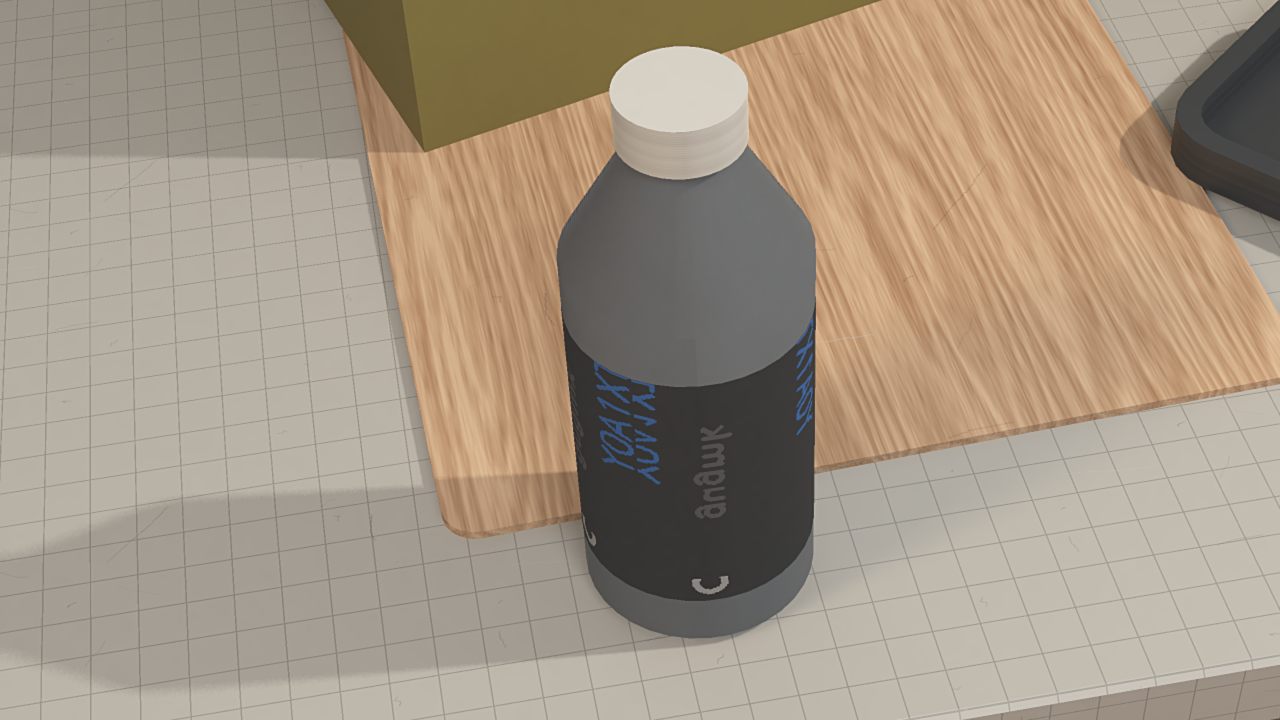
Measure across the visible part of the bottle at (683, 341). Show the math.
Actual span ~ 5.8 cm
Endpoints: (564, 341), (815, 341)
Span in pixels = 815 - 564 = 251 px
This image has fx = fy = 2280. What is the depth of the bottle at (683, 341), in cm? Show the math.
Distance from the camera = focal length * actual span / span in pixels = 2280 * 5.8 / 251 = 52.7 cm
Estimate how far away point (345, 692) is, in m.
0.574
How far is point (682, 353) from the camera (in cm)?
50.6
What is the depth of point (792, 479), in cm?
55.2
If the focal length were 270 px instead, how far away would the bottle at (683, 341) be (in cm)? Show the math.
Distance from the camera = focal length * actual span / span in pixels = 270 * 5.8 / 251 = 6.2 cm
